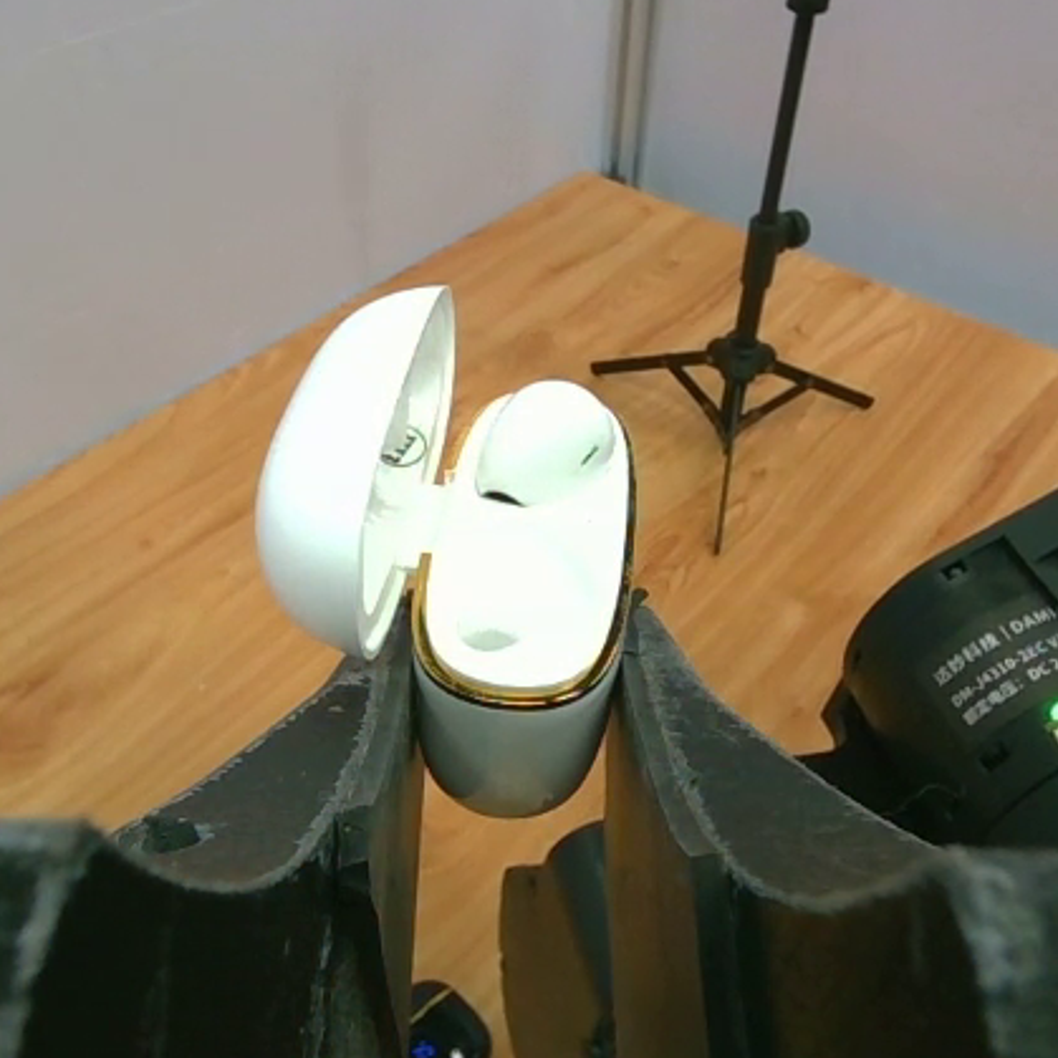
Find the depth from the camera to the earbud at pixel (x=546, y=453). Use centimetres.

13.0 centimetres.

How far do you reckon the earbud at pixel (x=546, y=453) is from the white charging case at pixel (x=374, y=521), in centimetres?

2.7 centimetres.

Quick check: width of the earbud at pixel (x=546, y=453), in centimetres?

1.4 centimetres.

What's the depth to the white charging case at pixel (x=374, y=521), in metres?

0.111 metres.

